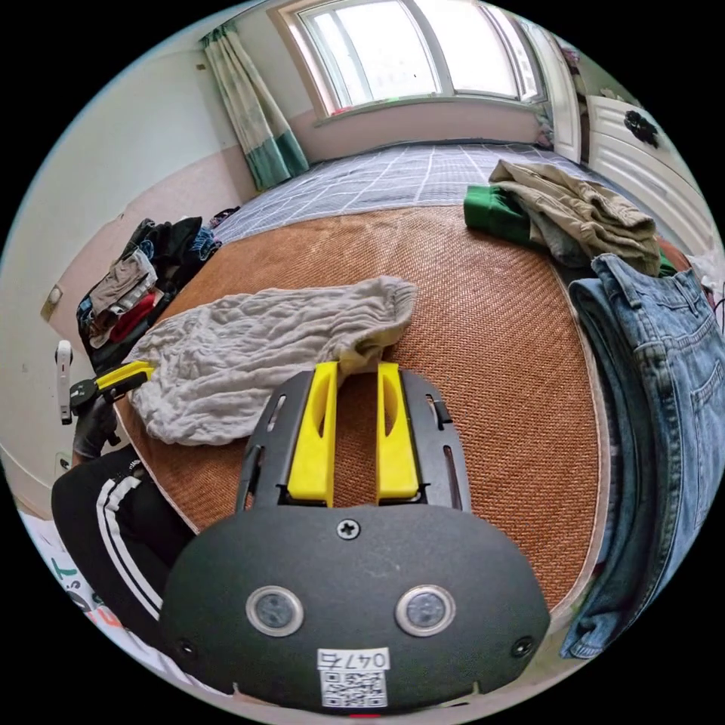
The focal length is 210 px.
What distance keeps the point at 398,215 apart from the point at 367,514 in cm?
48.0

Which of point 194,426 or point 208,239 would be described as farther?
point 208,239

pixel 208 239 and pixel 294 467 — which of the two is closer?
pixel 294 467

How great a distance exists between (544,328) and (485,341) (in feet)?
0.24

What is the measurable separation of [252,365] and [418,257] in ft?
0.85

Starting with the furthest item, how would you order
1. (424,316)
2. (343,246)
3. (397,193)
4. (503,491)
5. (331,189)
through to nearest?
(331,189), (397,193), (343,246), (424,316), (503,491)

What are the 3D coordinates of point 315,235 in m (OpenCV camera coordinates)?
(-0.109, -0.292, 0.410)

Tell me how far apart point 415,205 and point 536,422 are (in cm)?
46.4

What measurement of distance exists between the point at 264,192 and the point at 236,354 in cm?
188.0

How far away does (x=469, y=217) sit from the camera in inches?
10.32

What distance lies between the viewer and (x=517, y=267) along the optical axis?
0.710 ft

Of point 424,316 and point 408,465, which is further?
point 424,316

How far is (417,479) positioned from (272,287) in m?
0.37

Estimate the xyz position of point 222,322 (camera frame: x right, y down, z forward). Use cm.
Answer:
(-22.5, -7.1, 28.8)

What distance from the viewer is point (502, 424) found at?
14.4cm

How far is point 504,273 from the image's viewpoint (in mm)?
219

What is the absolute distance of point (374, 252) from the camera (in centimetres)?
31.2

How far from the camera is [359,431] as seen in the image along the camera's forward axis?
0.17m

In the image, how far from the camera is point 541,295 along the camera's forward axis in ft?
0.62

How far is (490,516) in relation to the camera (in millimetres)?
112

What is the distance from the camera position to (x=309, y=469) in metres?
0.07

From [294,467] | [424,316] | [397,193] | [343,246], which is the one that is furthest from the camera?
[397,193]

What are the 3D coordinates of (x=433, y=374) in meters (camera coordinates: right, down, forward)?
(0.061, 0.006, 0.182)
